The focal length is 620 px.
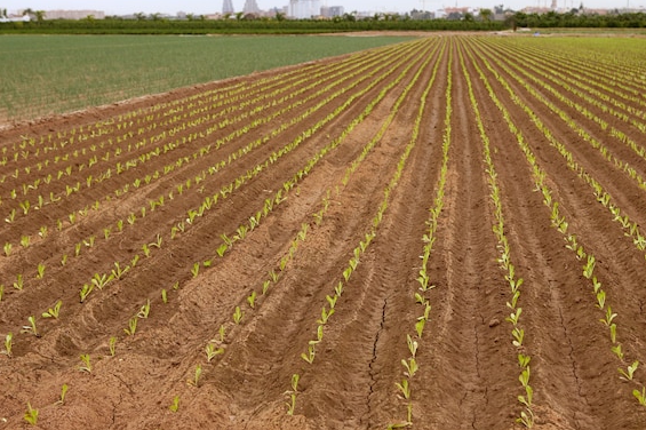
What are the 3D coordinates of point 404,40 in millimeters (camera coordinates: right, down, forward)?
(10317, -22150, 78876)

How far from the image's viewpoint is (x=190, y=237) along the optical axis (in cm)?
865

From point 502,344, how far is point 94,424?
3.46 meters

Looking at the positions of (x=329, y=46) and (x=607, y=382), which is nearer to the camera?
(x=607, y=382)

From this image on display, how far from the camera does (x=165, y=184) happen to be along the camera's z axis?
37.0ft

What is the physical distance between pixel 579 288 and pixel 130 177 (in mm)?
8280

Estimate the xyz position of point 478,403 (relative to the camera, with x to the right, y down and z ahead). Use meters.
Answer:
(1.21, 1.46, 4.81)

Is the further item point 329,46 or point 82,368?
point 329,46

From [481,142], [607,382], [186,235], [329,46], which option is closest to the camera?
[607,382]

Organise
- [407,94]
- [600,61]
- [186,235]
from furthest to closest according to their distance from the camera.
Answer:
1. [600,61]
2. [407,94]
3. [186,235]

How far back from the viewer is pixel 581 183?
11.1 m

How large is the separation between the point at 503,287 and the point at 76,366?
434 centimetres

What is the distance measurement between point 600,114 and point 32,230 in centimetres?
1598

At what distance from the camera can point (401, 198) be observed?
1048 cm

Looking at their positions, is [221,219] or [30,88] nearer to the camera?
[221,219]

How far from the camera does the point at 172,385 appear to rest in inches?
201

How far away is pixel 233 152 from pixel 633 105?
537 inches

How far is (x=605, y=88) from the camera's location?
24.5 meters

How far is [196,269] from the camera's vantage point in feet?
23.8

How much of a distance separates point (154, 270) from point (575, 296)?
479 centimetres

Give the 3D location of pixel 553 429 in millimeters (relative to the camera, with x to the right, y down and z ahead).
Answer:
(1616, 1500, 4317)

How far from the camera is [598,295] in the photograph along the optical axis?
6056 mm

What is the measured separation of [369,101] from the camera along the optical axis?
72.6ft
